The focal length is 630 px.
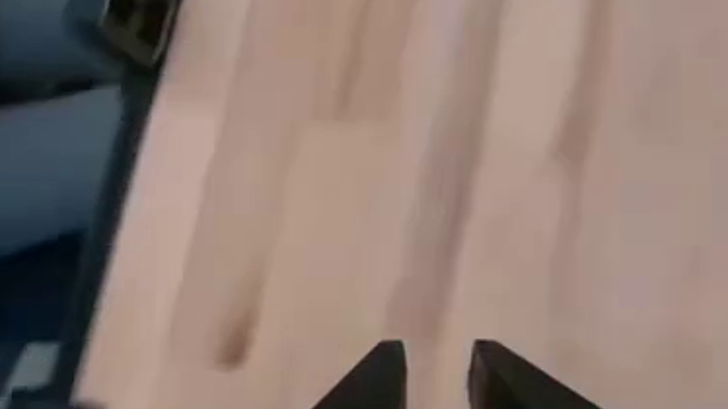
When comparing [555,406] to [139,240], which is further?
[139,240]

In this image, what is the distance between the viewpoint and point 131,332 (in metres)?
0.339

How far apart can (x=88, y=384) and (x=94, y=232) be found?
0.279 ft

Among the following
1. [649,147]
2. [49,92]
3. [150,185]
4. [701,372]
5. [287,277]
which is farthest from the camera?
[49,92]

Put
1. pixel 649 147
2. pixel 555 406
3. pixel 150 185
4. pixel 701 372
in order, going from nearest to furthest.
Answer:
1. pixel 555 406
2. pixel 701 372
3. pixel 649 147
4. pixel 150 185

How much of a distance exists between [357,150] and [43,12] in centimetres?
41.4

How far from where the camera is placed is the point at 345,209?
32.2 cm

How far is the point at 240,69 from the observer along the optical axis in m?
0.357

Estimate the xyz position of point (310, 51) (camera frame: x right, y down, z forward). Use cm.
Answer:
(-2.9, -8.2, 34.7)

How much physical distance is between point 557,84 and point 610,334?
0.121 metres

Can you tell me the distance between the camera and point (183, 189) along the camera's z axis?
13.79 inches

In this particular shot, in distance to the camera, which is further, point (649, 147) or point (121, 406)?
point (121, 406)

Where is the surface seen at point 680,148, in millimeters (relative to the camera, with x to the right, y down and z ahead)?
(143, -25, 285)

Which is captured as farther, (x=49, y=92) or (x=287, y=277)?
(x=49, y=92)

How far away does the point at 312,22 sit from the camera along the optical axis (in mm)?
351

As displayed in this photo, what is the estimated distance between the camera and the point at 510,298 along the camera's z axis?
0.289 m

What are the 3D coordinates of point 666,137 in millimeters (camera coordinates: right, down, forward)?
(138, -30, 288)

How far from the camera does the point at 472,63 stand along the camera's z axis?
0.322 m

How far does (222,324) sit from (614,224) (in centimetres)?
19.9

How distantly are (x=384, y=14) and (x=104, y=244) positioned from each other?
0.658 feet

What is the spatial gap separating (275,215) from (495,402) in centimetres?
25.6

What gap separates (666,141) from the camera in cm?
28.7

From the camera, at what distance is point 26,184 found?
534mm
